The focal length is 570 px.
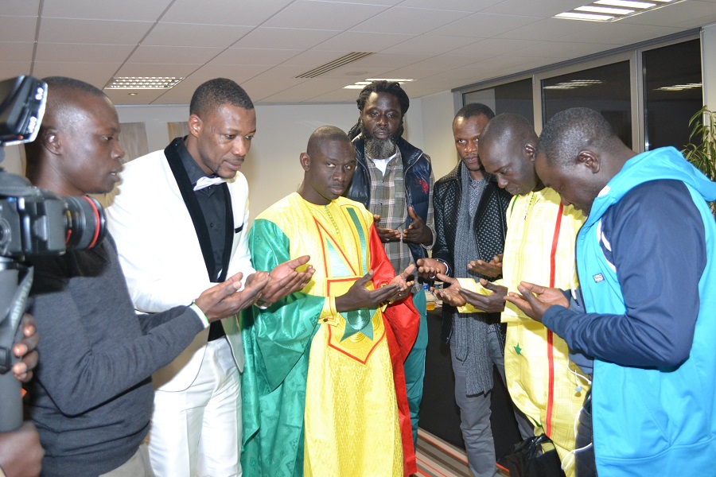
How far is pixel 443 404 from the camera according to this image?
3.60 m

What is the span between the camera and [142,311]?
6.41ft

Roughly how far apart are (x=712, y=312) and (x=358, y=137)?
7.17ft

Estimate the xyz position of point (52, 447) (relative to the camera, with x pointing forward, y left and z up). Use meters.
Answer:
(1.31, 0.70, -0.48)

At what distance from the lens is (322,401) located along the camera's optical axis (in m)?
2.35

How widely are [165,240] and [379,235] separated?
4.24ft

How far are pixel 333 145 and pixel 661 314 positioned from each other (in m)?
1.53

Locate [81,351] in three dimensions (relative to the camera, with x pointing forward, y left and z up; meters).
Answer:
(1.23, 0.60, -0.24)

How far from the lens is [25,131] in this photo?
976mm

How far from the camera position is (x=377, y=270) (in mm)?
2686

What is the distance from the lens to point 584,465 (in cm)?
170

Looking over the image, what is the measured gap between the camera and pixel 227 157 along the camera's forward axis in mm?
2051

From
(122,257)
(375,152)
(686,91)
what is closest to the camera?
(122,257)

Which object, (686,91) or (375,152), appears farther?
(686,91)

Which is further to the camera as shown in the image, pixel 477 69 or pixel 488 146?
pixel 477 69

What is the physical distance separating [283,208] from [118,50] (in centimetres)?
371

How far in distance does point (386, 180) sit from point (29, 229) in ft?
7.78

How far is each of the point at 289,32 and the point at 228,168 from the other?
11.0ft

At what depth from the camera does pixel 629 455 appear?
1526 mm

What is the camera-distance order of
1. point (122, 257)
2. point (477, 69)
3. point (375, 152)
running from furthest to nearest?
point (477, 69), point (375, 152), point (122, 257)

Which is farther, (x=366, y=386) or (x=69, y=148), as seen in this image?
(x=366, y=386)

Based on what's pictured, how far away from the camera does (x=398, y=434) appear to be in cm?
252

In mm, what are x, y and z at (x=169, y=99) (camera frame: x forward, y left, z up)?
(8391, 2774, 2038)
